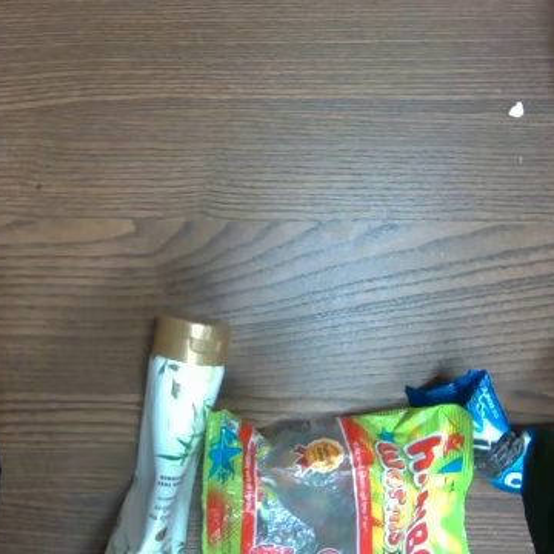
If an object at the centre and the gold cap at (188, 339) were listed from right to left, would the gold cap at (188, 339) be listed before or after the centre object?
after
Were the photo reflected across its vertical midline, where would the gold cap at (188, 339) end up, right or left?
right
